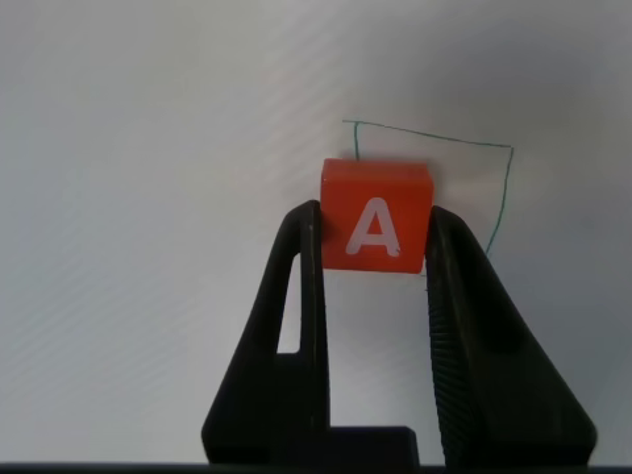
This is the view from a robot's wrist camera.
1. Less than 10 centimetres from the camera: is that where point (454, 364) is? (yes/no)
yes
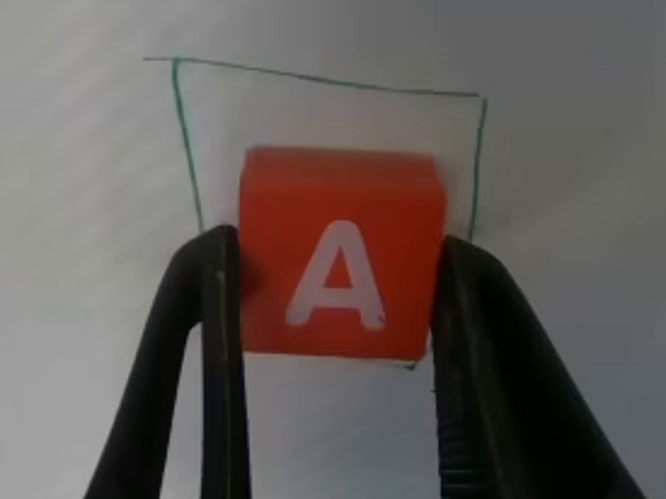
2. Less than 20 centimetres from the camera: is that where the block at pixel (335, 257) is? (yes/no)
yes
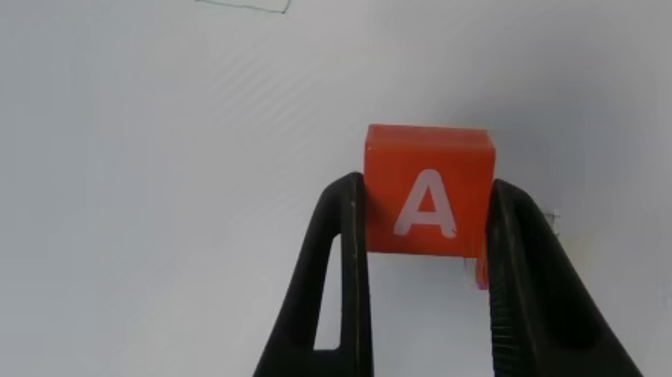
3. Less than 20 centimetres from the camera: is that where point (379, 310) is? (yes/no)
no
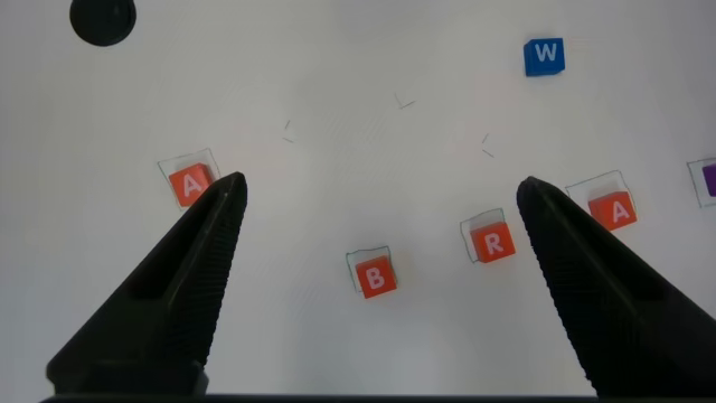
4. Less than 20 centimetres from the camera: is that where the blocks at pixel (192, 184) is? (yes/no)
no
